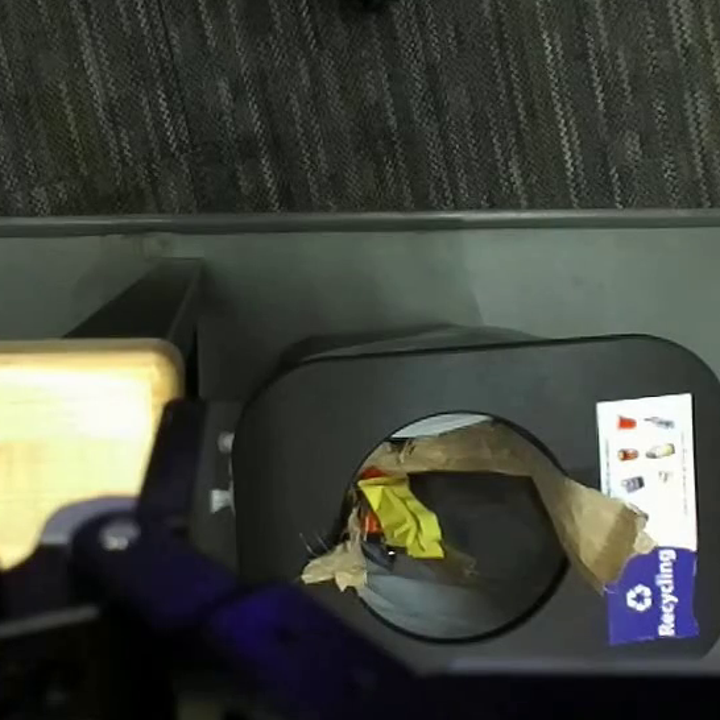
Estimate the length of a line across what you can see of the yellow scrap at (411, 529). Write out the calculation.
Real span ~ 8.3 cm
Opposite edges: (386, 478), (426, 558)
Span in pixels = sqrt((426 - 386)**2 + (558 - 478)**2) = 89 px
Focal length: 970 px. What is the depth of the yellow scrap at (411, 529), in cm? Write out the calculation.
Distance from the camera = focal length * real span / span in pixels = 970 * 8.3 / 89 = 90.5 cm
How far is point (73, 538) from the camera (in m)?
0.11
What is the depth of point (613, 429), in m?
0.78
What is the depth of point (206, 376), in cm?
128.5
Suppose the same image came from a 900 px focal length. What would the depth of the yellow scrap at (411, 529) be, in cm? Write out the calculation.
Distance from the camera = focal length * real span / span in pixels = 900 * 8.3 / 89 = 83.9 cm
